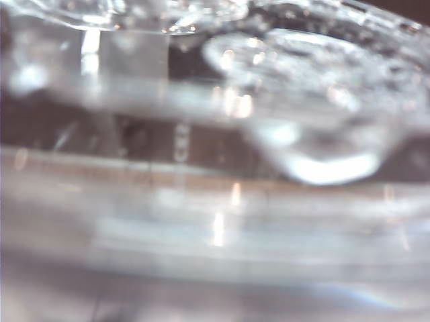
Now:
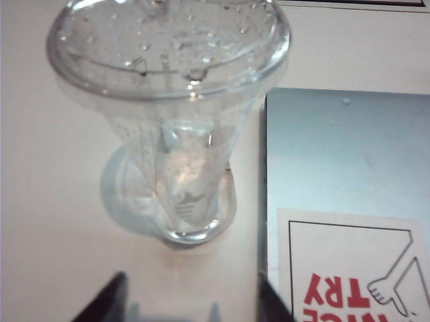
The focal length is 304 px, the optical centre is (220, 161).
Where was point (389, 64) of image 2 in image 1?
out of view
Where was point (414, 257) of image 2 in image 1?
out of view
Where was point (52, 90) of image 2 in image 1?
out of view
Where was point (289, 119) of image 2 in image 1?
out of view
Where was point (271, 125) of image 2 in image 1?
out of view
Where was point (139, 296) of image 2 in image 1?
out of view
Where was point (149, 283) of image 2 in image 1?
out of view
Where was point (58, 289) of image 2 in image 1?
out of view
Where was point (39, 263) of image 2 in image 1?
out of view
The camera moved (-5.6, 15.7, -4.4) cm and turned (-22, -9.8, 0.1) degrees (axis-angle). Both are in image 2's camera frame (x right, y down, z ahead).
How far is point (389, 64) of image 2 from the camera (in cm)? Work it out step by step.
Same point in image 1: out of view, so can't triangulate
Depth: about 34.8 cm
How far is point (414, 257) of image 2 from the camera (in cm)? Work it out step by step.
Same point in image 1: out of view, so can't triangulate
Depth: about 18.8 cm
